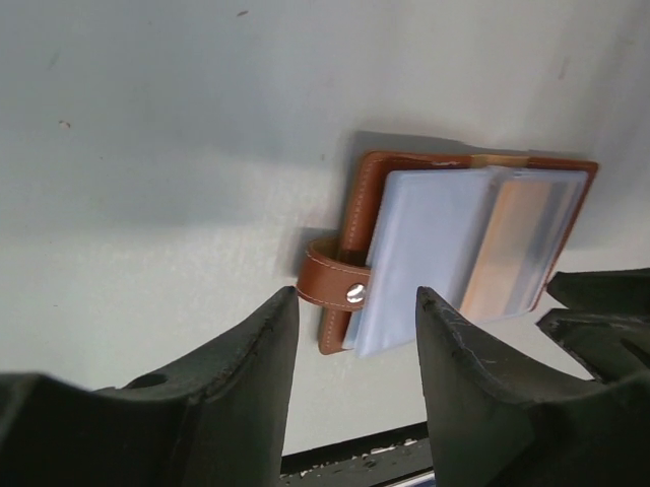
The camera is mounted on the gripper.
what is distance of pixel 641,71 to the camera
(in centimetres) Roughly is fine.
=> approximately 22 cm
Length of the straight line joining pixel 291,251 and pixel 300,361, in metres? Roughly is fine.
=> approximately 0.07 m
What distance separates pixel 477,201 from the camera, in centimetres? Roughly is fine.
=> approximately 20 cm
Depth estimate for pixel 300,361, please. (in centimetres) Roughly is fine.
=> approximately 22 cm
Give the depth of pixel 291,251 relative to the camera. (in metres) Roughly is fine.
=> approximately 0.18 m
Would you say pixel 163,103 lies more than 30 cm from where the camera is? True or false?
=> false
